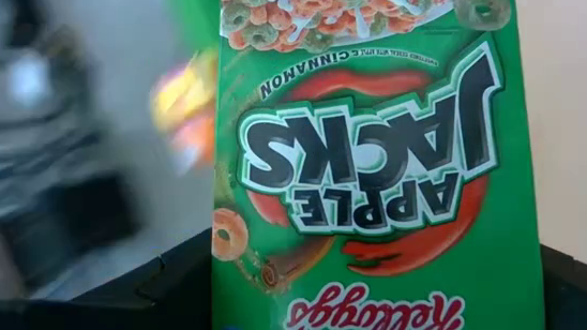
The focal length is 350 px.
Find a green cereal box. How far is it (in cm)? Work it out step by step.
Position in the image: (377, 250)
Edges: (215, 165), (530, 165)
Size in the image = 530 - 215 = 315 px
Real size ~ 7.1 cm
Depth = focal length * real size / size in the image = 350 * 7.1 / 315 = 7.9 cm
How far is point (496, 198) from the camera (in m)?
0.075
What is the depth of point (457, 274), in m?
0.073
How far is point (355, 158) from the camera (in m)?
0.078
